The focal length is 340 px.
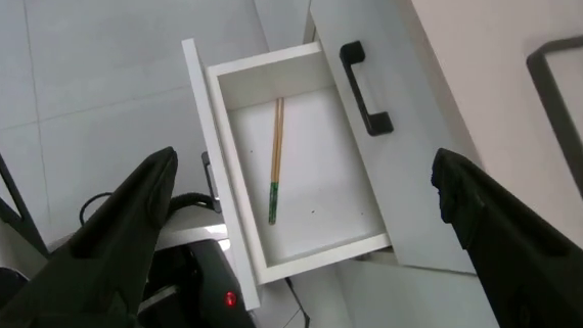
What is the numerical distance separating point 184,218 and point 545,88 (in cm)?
67.7

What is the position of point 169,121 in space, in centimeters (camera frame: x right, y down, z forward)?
(-37.8, -13.1, 101.3)

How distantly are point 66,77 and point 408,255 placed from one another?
1.174 meters

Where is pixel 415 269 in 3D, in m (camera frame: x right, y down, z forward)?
(0.132, 0.113, 0.355)

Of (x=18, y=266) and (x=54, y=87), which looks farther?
(x=54, y=87)

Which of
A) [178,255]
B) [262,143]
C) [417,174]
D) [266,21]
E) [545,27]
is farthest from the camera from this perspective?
[266,21]

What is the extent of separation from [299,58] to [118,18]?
0.899m

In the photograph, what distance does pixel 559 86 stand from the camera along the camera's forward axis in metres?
0.196

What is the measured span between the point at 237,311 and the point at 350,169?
0.374 meters

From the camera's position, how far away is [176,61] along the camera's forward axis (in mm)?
1056

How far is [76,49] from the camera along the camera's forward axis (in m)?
1.083

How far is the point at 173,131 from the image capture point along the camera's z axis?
100.5cm

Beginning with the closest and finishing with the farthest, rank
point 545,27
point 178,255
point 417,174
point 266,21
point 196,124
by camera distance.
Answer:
point 545,27
point 417,174
point 178,255
point 266,21
point 196,124

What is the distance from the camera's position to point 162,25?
108.9 centimetres

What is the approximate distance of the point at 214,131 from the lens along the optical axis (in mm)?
441

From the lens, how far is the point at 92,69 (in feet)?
3.488

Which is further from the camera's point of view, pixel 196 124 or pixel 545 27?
pixel 196 124

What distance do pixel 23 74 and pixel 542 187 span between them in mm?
1395

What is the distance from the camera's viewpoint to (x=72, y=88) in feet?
3.453

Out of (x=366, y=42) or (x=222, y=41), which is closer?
(x=366, y=42)

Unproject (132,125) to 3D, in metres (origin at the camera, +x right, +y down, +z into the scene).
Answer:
(-0.495, -0.120, 1.016)

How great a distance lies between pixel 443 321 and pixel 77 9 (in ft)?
4.507

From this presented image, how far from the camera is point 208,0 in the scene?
3.607ft
